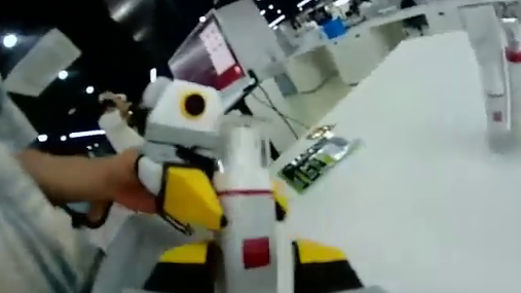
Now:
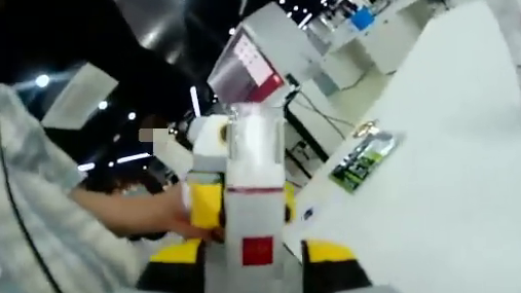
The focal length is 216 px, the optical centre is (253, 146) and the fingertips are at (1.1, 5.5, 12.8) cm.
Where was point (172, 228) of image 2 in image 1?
[115, 198]
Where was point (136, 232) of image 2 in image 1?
[71, 199]
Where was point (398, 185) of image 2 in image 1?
[349, 190]
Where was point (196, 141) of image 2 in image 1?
[154, 108]
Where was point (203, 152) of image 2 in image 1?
[161, 121]
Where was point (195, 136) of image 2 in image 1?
[153, 103]
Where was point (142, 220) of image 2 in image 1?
[78, 185]
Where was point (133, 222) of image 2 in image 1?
[69, 187]
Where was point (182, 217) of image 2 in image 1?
[128, 189]
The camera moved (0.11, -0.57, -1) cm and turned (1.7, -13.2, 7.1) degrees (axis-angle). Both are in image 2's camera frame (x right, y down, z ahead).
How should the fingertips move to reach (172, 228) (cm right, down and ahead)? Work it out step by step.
Match in image 1: (115, 198)
Lens distortion: too large to triangulate
Depth by eye ≈ 25.7 cm
Right of the camera ≈ -10.8 cm
Down from the camera ≈ 10.9 cm
From the fingertips = (right, down, depth) - fingertips = (-10.8, 10.9, 25.7) - (1.1, 5.5, 12.8) = (-11.9, 5.4, 12.9) cm
Would the fingertips close on that exact spot? no
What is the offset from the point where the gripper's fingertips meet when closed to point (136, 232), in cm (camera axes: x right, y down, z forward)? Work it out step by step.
Match in image 1: (71, 199)
Lens distortion: too large to triangulate
Depth by eye ≈ 26.3 cm
Right of the camera ≈ -17.2 cm
Down from the camera ≈ 12.6 cm
From the fingertips = (right, down, depth) - fingertips = (-17.2, 12.6, 26.3) - (1.1, 5.5, 12.8) = (-18.3, 7.1, 13.5) cm
Would the fingertips close on that exact spot? no
